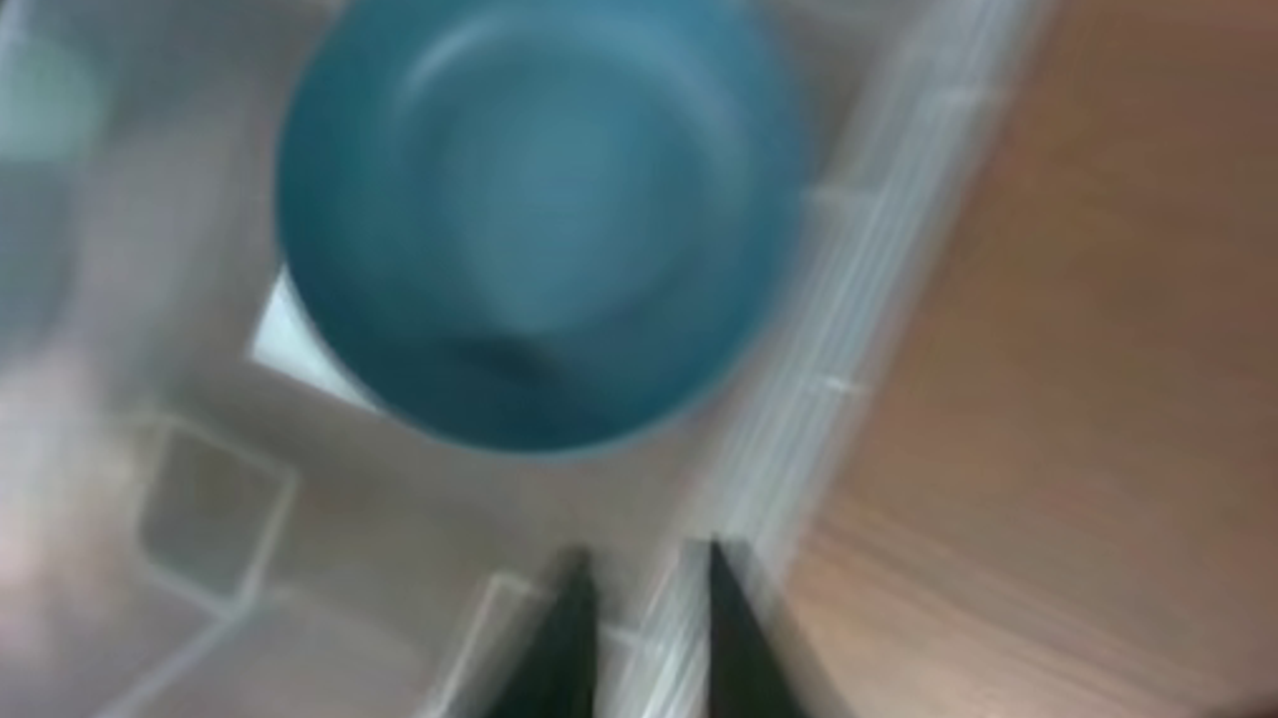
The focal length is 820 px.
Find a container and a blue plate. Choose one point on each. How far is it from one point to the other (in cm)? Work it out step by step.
Container: pixel (165, 555), depth ≈ 38.7 cm
Blue plate: pixel (545, 154), depth ≈ 35.0 cm
Gap in the image plane ≈ 26.2 cm
Depth gap = 38.7 - 35.0 = 3.7 cm
Total distance = sqrt(gap in the image plane^2 + depth gap^2) = sqrt(26.2^2 + 3.7^2) = 26.5 cm
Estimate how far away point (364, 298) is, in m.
0.33
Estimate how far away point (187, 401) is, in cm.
38.6
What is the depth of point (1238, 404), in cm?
32.4
